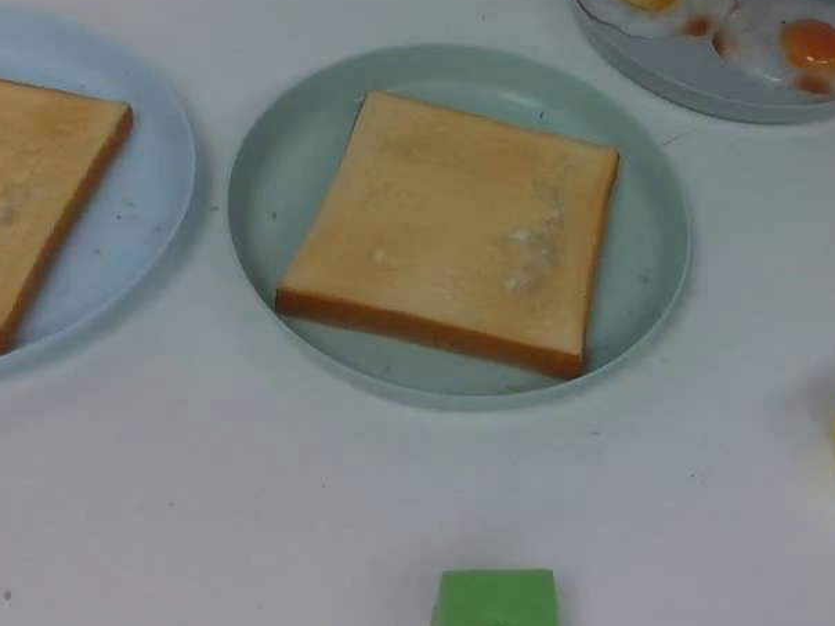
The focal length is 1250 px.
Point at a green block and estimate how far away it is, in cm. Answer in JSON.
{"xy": [499, 603], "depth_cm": 37.8}
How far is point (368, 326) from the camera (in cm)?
46.9
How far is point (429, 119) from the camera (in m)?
0.530
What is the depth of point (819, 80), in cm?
61.8
